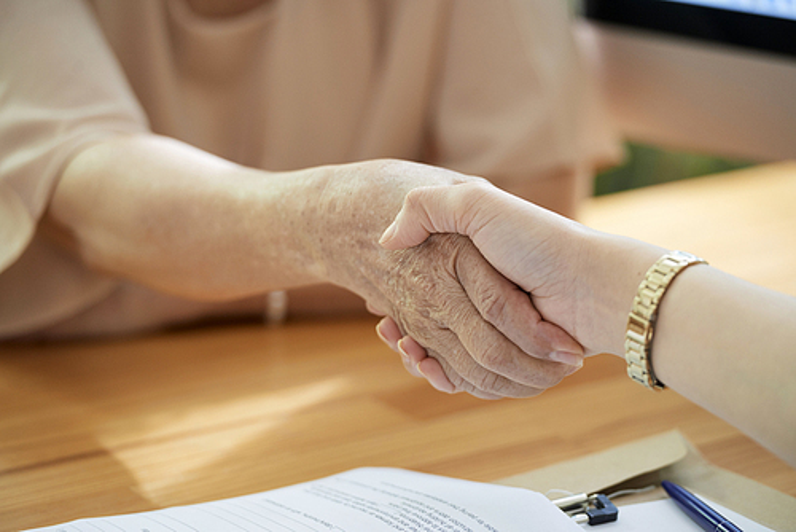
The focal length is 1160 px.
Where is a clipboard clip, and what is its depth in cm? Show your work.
Pixel: (588, 508)
Edges: (553, 502), (618, 513)
Size in pixels = sqrt((618 - 553)^2 + (513 - 502)^2) = 66 px
Real size: about 3.3 cm
Depth = focal length * real size / size in pixels = 1160 * 3.3 / 66 = 58.0 cm
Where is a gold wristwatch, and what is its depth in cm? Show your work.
Pixel: (650, 316)
Edges: (631, 378), (671, 252)
Size in pixels = sqrt((671 - 631)^2 + (378 - 252)^2) = 132 px
Real size: about 6.0 cm
Depth = focal length * real size / size in pixels = 1160 * 6.0 / 132 = 52.7 cm
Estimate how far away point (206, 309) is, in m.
0.84
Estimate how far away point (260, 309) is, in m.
0.85
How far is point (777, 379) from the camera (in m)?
0.48
